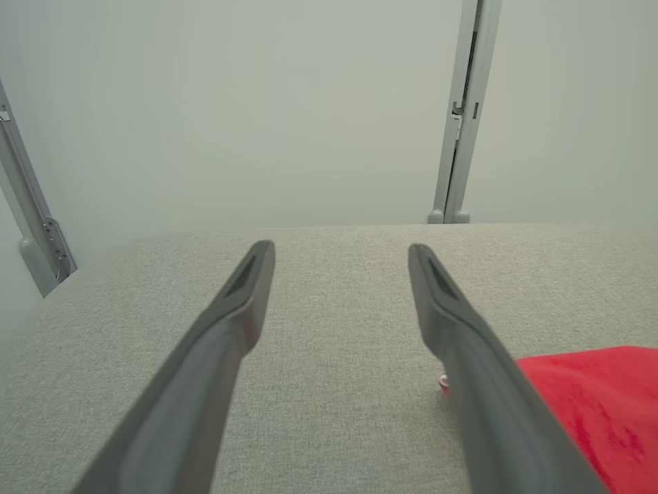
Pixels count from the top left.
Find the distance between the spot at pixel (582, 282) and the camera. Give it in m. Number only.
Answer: 0.354
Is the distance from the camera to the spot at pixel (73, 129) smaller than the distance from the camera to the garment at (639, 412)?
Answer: No
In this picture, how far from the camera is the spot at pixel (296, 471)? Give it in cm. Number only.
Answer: 20.5
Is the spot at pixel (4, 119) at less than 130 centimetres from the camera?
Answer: Yes
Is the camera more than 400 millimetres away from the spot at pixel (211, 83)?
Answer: Yes
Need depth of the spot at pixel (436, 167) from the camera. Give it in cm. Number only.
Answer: 80.2
